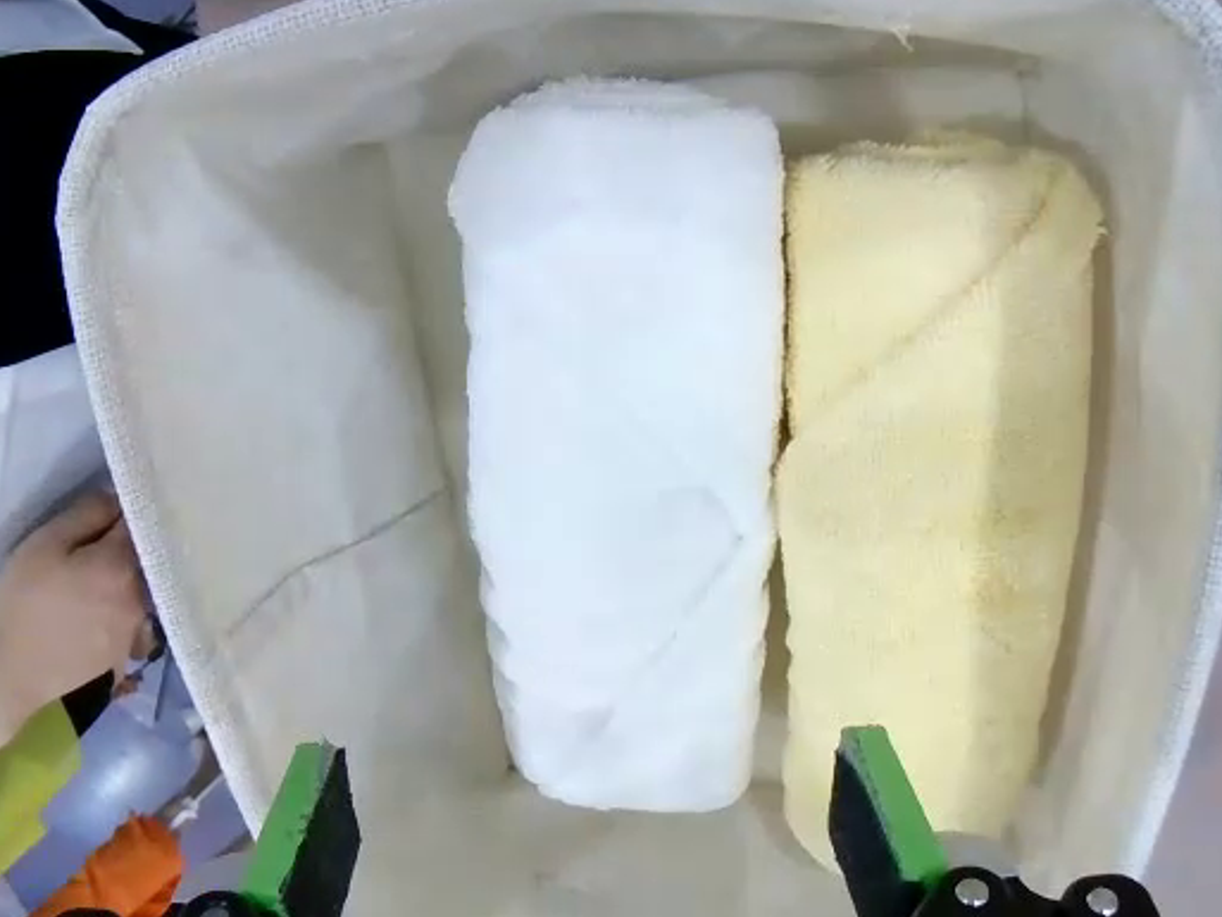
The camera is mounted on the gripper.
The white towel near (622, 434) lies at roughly 8.1 inches from the camera.
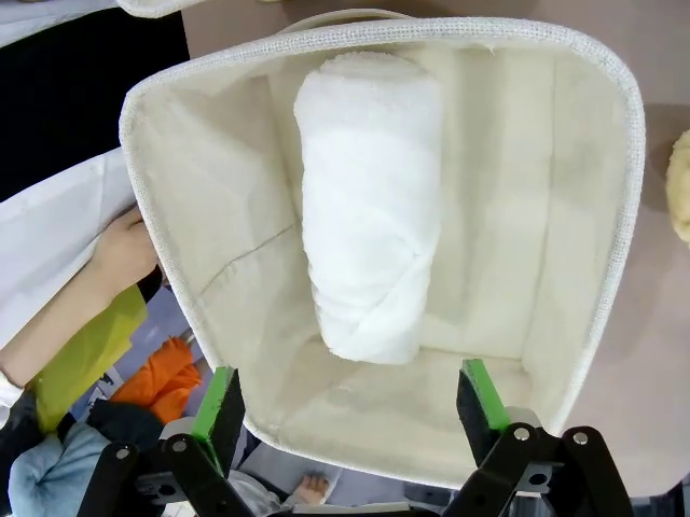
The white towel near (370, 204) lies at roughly 8.4 inches from the camera.
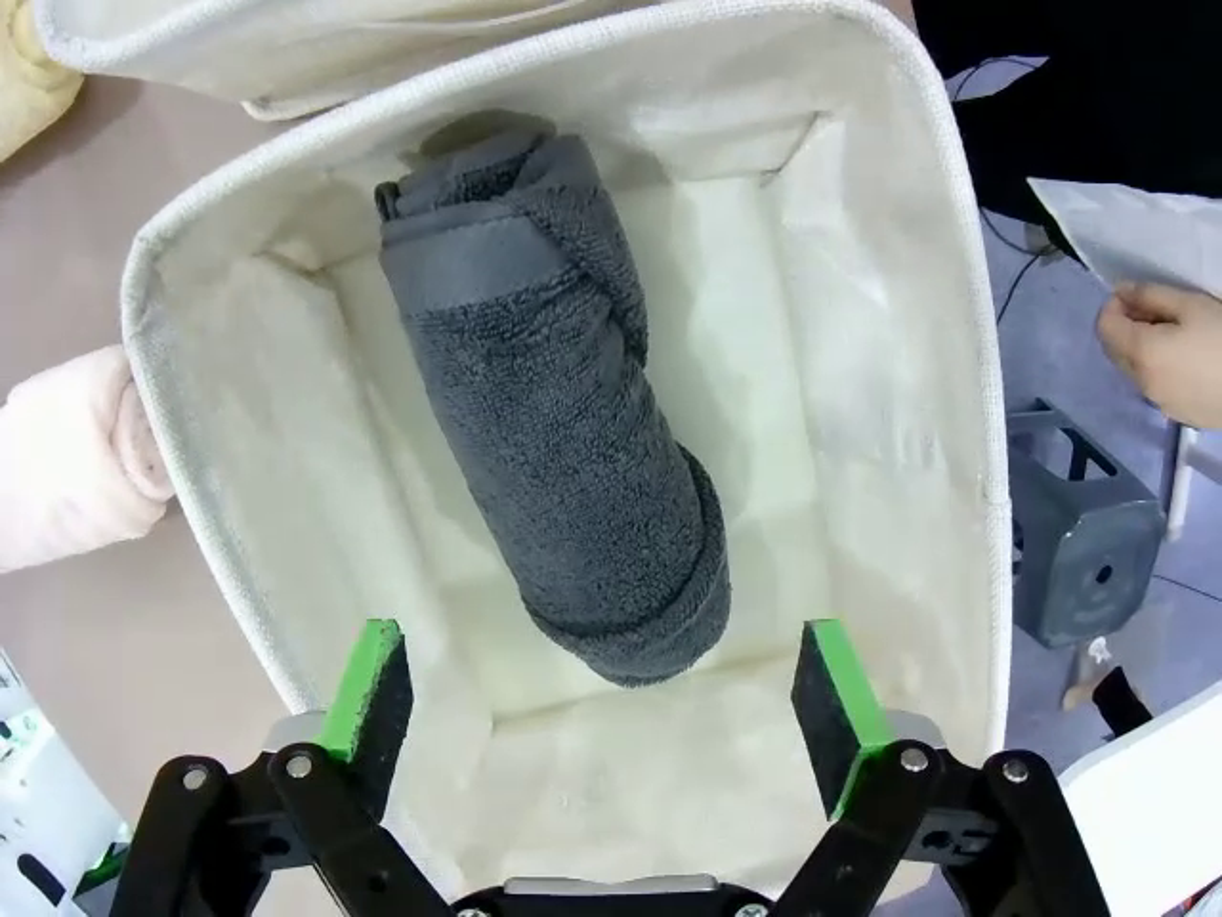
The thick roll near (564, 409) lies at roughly 8.0 inches from the camera.
